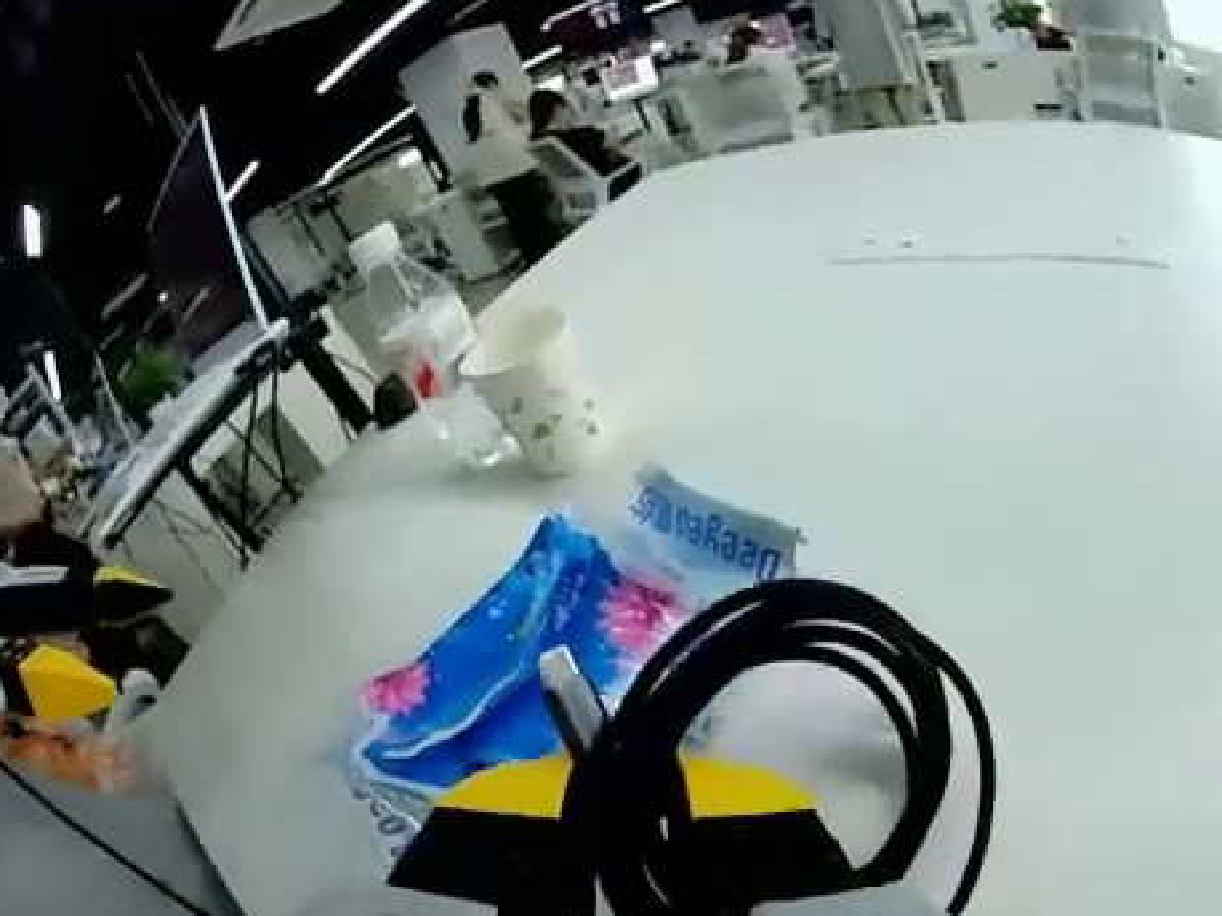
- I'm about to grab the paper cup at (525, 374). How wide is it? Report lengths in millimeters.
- 53 millimeters wide.
